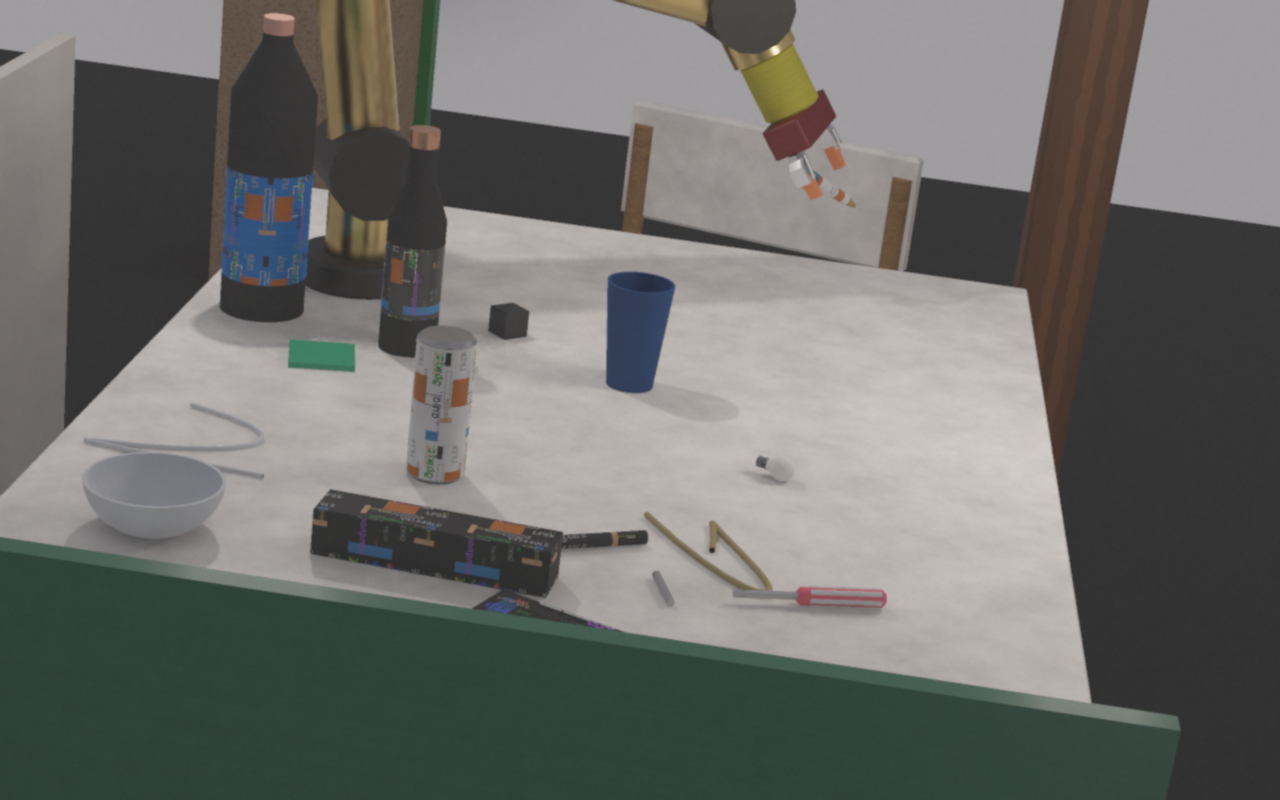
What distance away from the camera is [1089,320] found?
17.848 feet

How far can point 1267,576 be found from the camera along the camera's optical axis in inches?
162.88

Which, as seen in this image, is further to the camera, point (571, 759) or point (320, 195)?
point (320, 195)

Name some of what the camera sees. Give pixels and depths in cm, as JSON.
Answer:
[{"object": "bottle", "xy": [414, 250], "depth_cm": 233.2}, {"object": "block", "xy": [508, 321], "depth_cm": 244.8}]

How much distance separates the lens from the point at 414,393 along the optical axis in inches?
80.97

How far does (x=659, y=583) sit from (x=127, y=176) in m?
3.98

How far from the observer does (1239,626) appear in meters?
3.92

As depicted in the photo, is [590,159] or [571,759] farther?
[590,159]

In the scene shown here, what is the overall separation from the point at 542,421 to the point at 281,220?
36.7 cm

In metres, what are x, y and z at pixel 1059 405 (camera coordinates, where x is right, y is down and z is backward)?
(0.605, 0.008, -3.372)

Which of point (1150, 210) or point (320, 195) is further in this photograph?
point (1150, 210)

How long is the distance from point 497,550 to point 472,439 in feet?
1.06

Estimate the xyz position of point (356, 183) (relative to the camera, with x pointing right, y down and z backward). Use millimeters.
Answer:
(-301, -230, -2482)

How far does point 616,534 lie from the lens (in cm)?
198.9

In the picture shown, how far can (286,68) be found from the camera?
2347 millimetres

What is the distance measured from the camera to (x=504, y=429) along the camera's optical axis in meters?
2.22

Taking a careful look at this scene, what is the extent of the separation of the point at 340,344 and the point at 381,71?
12.15 inches

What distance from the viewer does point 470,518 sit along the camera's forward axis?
75.30 inches
